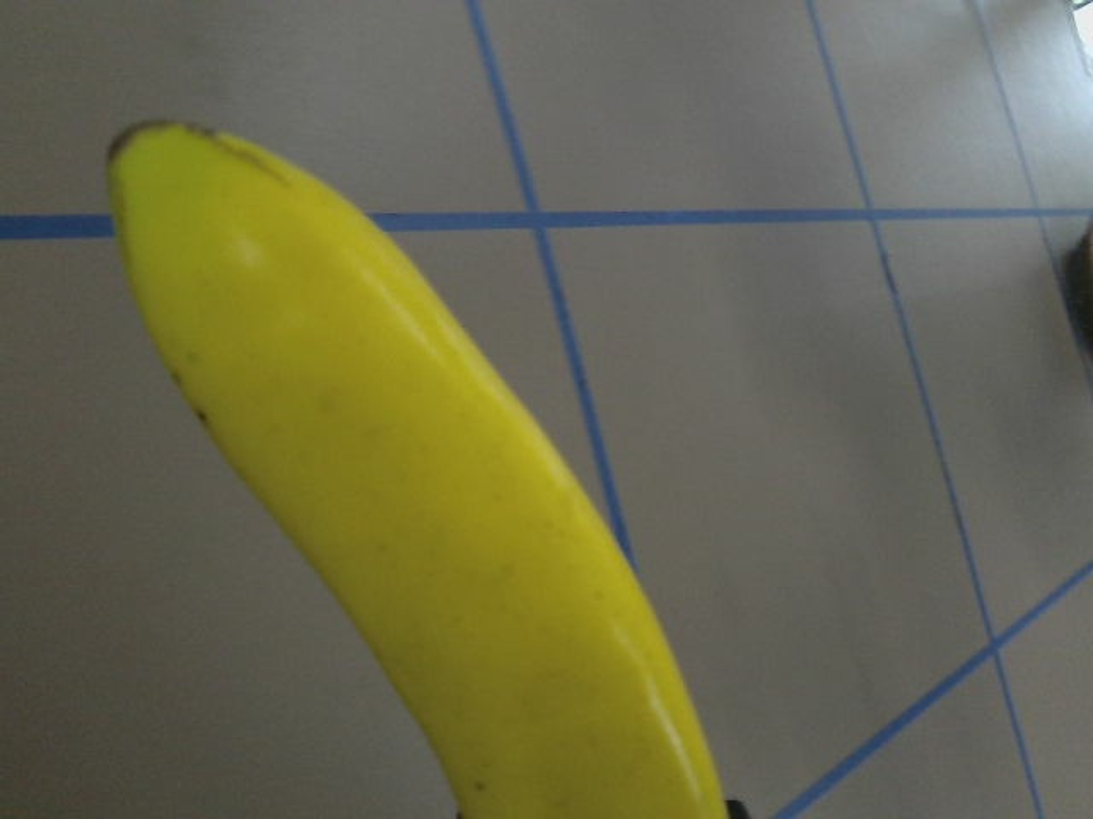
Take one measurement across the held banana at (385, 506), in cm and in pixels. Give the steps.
Real size ≈ 4.0 cm
Edge pixels: (307, 558), (530, 413)
Apparent size = √((530 - 307)² + (558 - 413)²) = 266 px
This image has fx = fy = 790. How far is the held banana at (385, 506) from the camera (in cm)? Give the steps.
Depth = focal length × real size / apparent size = 790 × 4.0 / 266 = 11.9 cm
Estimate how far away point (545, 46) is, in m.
0.51
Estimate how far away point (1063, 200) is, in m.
1.02
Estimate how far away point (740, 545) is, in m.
0.53
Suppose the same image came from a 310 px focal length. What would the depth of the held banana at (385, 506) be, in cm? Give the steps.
Depth = focal length × real size / apparent size = 310 × 4.0 / 266 = 4.7 cm
